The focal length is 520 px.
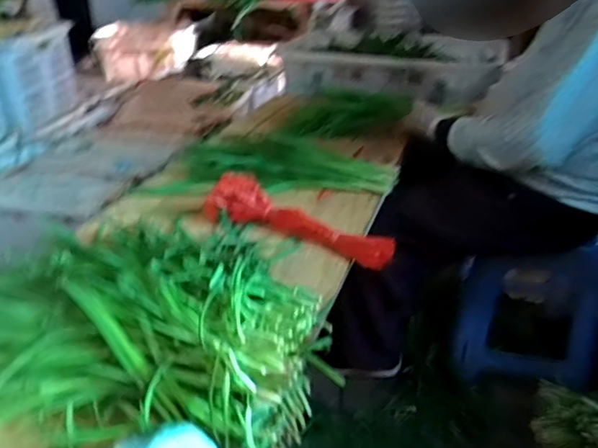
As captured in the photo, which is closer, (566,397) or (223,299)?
(223,299)

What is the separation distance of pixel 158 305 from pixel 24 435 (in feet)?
0.56

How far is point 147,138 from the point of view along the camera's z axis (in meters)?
2.21

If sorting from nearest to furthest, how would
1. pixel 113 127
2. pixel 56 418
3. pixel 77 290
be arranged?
pixel 56 418
pixel 77 290
pixel 113 127

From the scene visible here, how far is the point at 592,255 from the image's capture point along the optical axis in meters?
1.21

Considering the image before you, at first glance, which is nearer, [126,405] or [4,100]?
[126,405]

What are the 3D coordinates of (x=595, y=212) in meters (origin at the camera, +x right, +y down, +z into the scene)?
(0.611, -0.023, 1.064)

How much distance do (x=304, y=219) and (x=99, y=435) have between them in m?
0.46

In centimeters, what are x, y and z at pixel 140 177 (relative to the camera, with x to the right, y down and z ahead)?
(-52.5, -15.4, 171.6)

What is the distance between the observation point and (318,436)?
4.038 ft

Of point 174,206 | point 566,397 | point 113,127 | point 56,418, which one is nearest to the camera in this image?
point 56,418

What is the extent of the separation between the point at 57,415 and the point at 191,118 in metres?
2.24

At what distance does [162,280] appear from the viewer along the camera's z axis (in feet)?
1.87

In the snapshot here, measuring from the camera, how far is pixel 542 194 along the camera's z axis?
3.488 feet

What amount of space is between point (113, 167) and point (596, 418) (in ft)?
5.30

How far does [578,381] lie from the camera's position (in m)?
1.55

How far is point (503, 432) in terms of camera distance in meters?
1.27

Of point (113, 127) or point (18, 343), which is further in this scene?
point (113, 127)

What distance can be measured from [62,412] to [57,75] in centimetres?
234.5

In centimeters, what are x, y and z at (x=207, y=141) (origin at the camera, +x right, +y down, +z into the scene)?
(-21.9, -19.8, 124.0)

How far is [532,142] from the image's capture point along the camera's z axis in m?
0.98

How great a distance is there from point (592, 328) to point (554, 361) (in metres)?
0.25

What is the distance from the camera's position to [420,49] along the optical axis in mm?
2183
